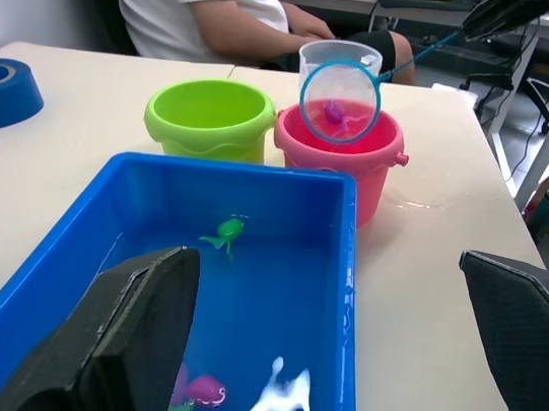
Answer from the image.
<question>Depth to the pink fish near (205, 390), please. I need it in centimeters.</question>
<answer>22.4cm</answer>
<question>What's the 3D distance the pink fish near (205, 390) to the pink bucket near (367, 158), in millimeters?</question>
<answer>204mm</answer>
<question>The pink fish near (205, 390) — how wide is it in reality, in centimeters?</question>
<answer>2.1cm</answer>
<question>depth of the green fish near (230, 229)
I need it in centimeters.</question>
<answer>33.0cm</answer>
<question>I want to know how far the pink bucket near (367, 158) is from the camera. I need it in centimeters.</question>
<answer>31.8cm</answer>
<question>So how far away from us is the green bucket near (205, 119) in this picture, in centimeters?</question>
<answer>41.1cm</answer>
